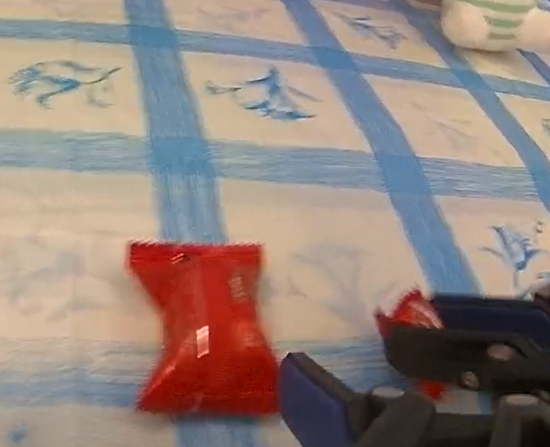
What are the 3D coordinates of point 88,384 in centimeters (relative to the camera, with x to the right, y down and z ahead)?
(-5.8, 5.2, 18.5)

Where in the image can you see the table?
(65, 153)

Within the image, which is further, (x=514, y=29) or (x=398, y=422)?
(x=514, y=29)

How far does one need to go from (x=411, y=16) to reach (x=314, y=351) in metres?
0.359

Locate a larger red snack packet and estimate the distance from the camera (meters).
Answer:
[203, 331], 0.181 meters

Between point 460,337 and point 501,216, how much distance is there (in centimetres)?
15.0

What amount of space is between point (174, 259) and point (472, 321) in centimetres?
10.7

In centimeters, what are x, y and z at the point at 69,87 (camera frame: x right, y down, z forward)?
(-10.0, -6.8, 28.9)

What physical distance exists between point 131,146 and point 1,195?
0.066m

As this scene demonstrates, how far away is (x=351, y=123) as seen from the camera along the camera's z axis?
0.337 meters

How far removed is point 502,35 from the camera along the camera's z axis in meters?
0.456

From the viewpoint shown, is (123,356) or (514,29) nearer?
(123,356)

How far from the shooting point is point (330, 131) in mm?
324

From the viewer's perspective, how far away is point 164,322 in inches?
7.89

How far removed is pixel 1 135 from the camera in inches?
9.87

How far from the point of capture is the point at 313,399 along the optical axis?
12.1 centimetres

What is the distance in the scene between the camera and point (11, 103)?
0.879 ft

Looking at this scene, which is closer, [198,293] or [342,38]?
[198,293]

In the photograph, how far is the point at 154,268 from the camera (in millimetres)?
211
